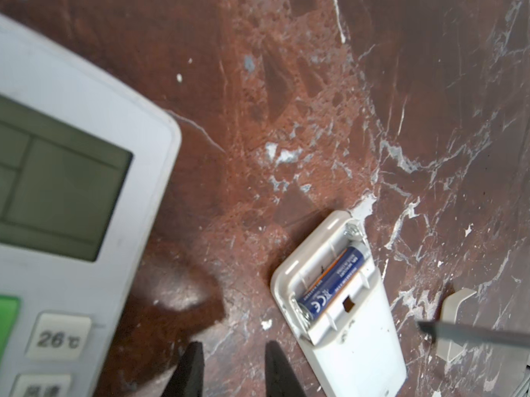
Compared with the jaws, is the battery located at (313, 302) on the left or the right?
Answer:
Right.
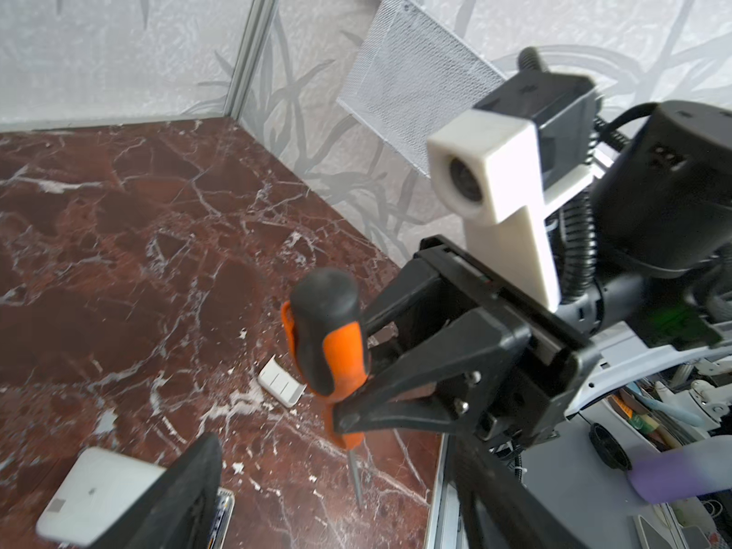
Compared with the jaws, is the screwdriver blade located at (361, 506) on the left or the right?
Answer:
Right.
